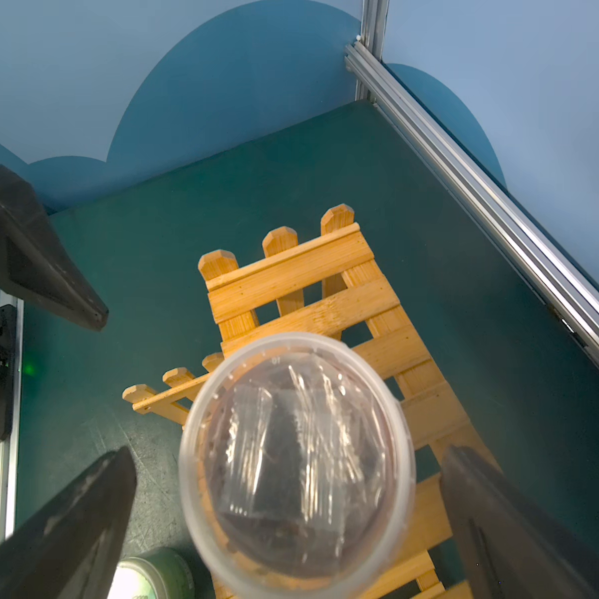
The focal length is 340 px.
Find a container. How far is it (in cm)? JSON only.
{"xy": [298, 468], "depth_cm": 9.7}
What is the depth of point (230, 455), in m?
0.099
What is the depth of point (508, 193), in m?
0.474
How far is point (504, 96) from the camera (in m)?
0.434
